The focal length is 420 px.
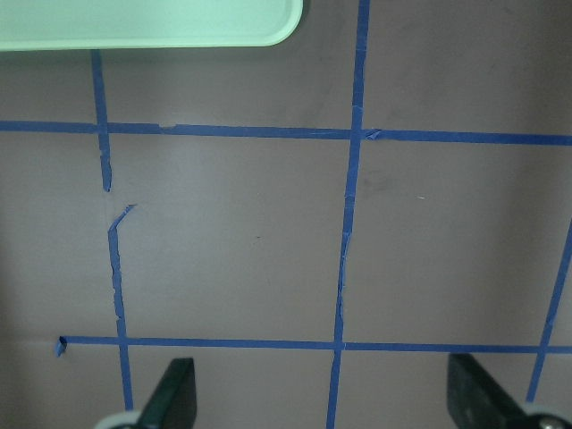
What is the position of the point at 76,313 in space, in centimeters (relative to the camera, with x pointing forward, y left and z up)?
(45.5, 23.2, -10.7)

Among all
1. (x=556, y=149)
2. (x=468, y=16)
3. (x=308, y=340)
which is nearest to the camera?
(x=468, y=16)

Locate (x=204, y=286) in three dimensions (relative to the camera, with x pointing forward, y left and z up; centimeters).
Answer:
(44.6, 8.9, -7.6)

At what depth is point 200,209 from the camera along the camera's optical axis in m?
0.420

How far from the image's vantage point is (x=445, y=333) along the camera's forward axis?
466mm

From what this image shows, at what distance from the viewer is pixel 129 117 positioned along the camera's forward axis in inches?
15.45

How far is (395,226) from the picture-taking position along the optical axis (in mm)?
427

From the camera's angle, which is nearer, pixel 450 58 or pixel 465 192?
pixel 450 58

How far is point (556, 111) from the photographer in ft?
1.286

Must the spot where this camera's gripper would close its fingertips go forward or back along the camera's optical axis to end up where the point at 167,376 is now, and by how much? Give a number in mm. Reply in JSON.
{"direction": "back", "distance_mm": 30}

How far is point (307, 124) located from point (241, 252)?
14.8cm

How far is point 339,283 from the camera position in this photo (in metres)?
0.446

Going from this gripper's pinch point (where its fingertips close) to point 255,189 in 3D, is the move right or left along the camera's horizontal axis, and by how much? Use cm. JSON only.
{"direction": "left", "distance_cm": 4.4}

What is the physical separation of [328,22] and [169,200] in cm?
22.6

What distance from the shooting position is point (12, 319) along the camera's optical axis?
1.502ft

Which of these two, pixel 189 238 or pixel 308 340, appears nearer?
pixel 189 238

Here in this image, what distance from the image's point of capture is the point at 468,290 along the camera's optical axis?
1.475 ft

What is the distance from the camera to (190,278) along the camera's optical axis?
44.3 cm

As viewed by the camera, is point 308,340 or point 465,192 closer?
point 465,192

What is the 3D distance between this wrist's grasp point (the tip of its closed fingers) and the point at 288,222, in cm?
26.9

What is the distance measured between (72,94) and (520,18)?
41.3 centimetres

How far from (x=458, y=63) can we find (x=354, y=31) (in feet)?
0.328

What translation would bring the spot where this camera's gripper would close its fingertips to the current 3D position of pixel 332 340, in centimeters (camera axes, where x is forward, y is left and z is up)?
(30.7, -3.9, -8.2)

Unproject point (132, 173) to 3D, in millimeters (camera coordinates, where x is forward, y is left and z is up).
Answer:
(409, 152, 42)

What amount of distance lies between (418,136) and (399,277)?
15.0 cm

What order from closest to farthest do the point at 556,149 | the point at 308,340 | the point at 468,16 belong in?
the point at 468,16 → the point at 556,149 → the point at 308,340

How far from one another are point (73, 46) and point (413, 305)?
418 millimetres
